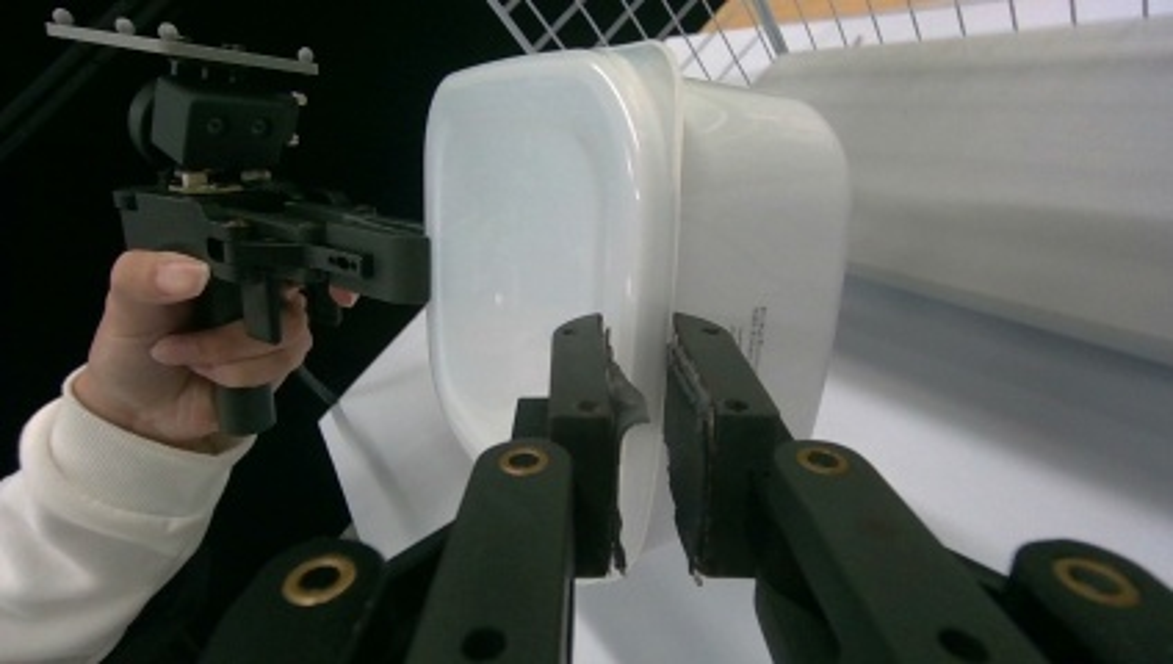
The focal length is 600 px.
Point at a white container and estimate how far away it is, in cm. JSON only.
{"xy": [637, 200], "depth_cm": 10.0}
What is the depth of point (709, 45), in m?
0.516
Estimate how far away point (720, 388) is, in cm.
8.1
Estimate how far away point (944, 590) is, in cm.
5.0
